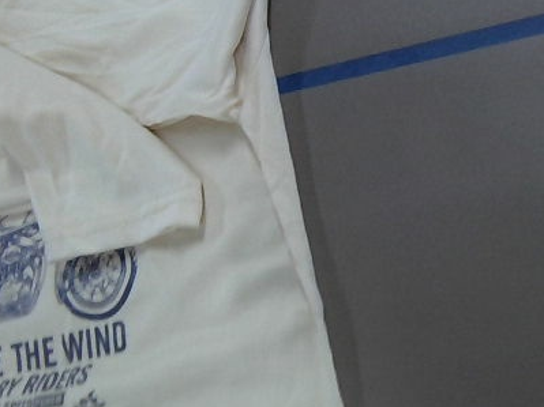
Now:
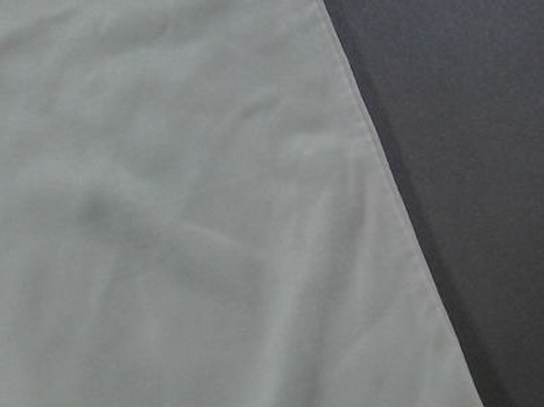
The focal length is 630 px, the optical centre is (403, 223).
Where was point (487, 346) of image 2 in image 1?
out of view
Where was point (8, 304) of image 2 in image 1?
out of view
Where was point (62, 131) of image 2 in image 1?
out of view
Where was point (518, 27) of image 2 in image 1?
out of view
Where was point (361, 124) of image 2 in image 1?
out of view
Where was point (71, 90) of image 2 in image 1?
out of view
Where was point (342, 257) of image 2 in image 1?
out of view
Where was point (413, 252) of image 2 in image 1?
out of view
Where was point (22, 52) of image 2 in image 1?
out of view
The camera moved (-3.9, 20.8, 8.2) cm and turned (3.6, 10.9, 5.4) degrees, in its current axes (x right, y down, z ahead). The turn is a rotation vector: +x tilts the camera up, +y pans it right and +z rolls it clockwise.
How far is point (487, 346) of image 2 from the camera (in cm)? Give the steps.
In image 1: out of view, so can't triangulate
Estimated depth ≈ 17.3 cm
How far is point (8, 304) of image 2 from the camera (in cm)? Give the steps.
In image 1: out of view, so can't triangulate
Estimated depth ≈ 18.3 cm
